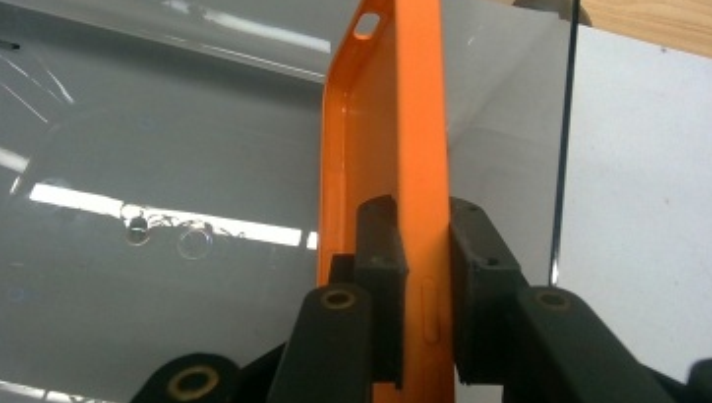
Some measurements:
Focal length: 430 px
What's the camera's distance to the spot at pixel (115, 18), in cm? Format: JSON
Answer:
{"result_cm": 19.3}
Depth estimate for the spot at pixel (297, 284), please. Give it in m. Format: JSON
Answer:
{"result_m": 0.169}
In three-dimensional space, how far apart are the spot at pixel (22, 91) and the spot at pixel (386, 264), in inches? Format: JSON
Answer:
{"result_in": 7.2}
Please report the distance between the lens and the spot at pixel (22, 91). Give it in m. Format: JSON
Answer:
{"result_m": 0.180}
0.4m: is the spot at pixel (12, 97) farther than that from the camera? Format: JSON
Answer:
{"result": false}
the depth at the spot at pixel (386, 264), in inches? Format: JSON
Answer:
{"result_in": 3.0}
